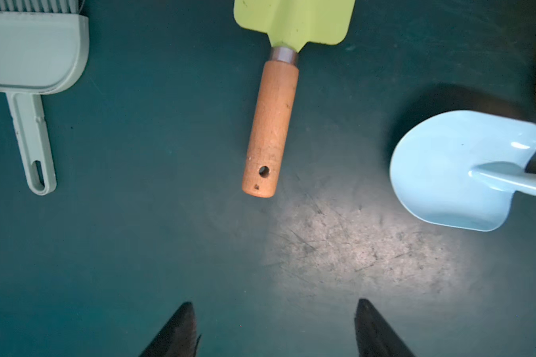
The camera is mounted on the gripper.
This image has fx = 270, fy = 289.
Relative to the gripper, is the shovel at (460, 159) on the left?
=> nope
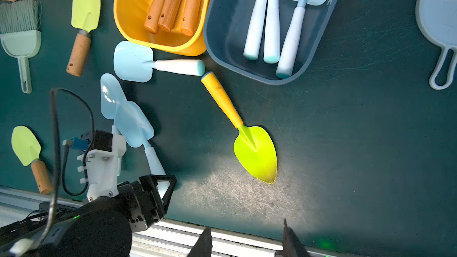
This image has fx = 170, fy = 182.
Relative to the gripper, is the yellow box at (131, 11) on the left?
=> yep
